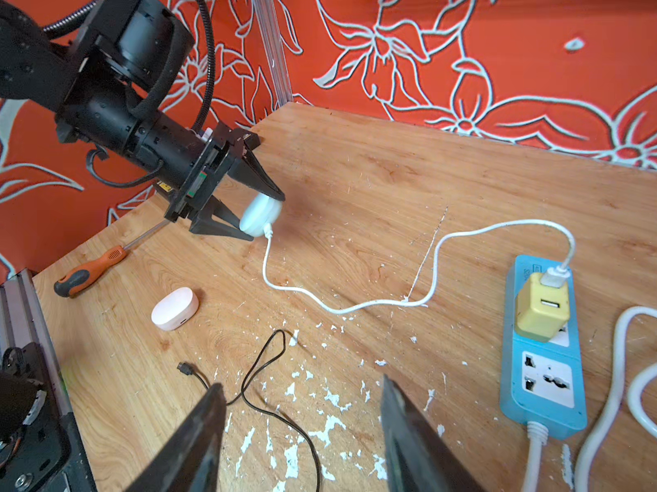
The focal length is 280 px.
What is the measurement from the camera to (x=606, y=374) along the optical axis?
0.28 meters

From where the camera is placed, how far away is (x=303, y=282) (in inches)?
15.27

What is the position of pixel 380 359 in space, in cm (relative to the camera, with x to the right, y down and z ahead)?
(5.5, 11.6, 31.0)

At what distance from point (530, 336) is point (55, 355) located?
58.7 cm

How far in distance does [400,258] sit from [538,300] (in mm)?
164

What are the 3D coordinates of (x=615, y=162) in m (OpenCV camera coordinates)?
(0.444, -0.122, 0.469)

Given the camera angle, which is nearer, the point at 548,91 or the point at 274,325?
the point at 274,325

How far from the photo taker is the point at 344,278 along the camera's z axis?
0.38 m

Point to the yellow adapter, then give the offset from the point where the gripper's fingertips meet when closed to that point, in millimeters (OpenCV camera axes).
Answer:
(542, 312), offset (183, 2, 150)

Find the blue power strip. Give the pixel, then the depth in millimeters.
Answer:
[545,395], 249 millimeters

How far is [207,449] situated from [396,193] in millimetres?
457

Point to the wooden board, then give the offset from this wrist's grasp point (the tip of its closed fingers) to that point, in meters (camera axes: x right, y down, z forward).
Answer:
(387, 170), offset (0.116, -0.181, 0.430)

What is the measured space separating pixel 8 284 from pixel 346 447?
2.135 feet

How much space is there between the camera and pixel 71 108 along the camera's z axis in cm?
20.3

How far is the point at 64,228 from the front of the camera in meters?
0.52

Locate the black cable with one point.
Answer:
(259, 364)

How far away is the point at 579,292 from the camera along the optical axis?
332 millimetres

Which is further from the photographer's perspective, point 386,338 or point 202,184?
point 386,338

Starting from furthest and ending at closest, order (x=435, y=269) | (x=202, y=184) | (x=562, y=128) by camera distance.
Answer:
(x=562, y=128), (x=435, y=269), (x=202, y=184)

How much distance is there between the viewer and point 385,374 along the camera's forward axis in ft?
0.98

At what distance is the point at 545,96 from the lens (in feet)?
1.59

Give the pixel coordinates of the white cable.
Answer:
(345, 308)
